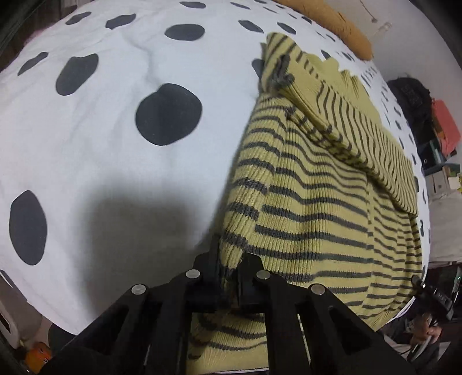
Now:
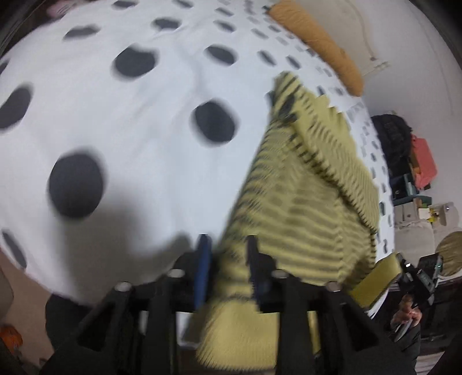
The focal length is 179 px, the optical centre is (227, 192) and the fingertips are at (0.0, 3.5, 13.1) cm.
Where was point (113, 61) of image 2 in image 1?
[56, 80]
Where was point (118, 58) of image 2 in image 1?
[61, 75]
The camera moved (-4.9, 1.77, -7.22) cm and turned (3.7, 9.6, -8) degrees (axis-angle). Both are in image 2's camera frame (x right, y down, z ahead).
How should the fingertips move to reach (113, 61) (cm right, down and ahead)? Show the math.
Match in image 1: (56, 80)
Lens distortion: too large to triangulate
Depth by eye ≈ 14.1 cm
Right of the camera ≈ -14.2 cm
Down from the camera ≈ -16.4 cm
Offset = (right, down, depth) - fingertips = (-14.2, -16.4, 14.1) - (0.0, 3.5, 13.1) = (-14.2, -19.9, 1.0) cm
Is that point where the fingertips would close? no
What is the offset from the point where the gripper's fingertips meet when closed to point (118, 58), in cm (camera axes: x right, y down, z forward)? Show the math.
Match in image 1: (61, 75)
Lens distortion: too large to triangulate
Depth by eye ≈ 14.6 cm
Right of the camera ≈ -14.0 cm
Down from the camera ≈ -17.3 cm
Offset = (right, down, depth) - fingertips = (-14.0, -17.3, 14.6) - (0.0, 3.5, 13.1) = (-14.0, -20.8, 1.5) cm
Is that point where the fingertips would close? no
